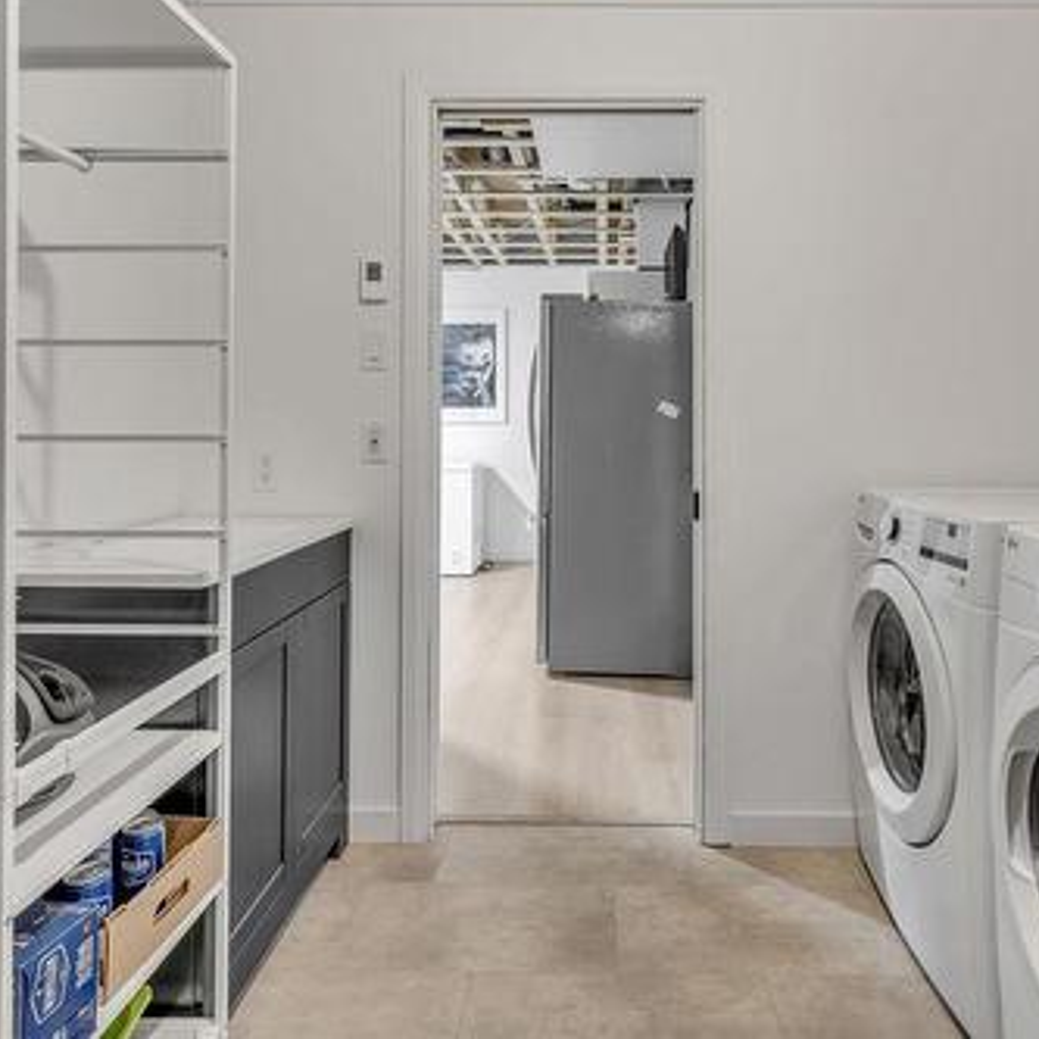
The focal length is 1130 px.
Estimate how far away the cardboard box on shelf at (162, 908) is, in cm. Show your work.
Opposite edges: (213, 819), (104, 1001)
Real span ≈ 30.5 cm
Span in pixels = sqrt((213 - 104)^2 + (1001 - 819)^2) = 212 px
Distance from the camera = focal length * real span / span in pixels = 1130 * 30.5 / 212 = 162.6 cm
